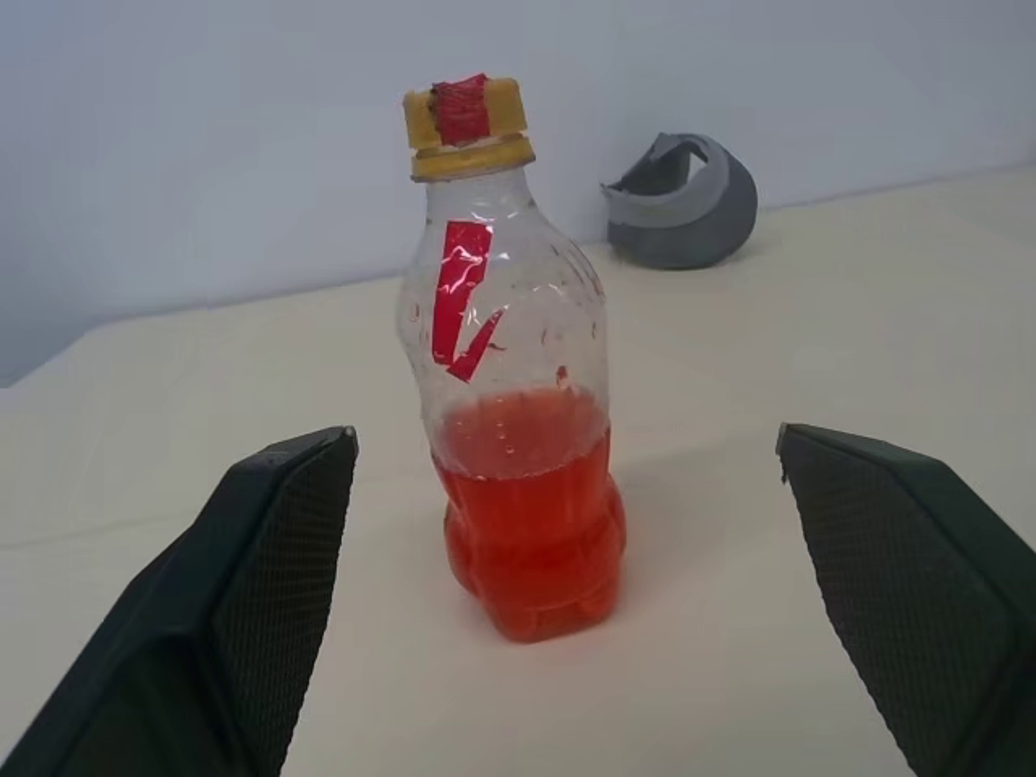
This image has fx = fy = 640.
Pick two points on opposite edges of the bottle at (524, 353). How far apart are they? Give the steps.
Physical size ≈ 5.6 cm
Edges: (415, 378), (606, 336)
Apparent size = √((606 − 415)² + (378 − 336)²) = 196 px
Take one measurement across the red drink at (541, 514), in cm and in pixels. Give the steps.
Physical size ≈ 5.9 cm
Edges: (446, 528), (620, 503)
Apparent size = √((620 − 446)² + (528 − 503)²) = 176 px
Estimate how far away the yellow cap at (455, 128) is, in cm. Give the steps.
Physical size ≈ 2.9 cm
Edges: (409, 138), (523, 116)
Apparent size = √((523 − 409)² + (138 − 116)²) = 116 px
Distance from the camera = focal length × physical size / apparent size = 640 × 2.9 / 116 = 16.0 cm
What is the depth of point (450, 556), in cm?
21.5
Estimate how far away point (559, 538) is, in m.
0.195
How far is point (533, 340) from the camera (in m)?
0.169
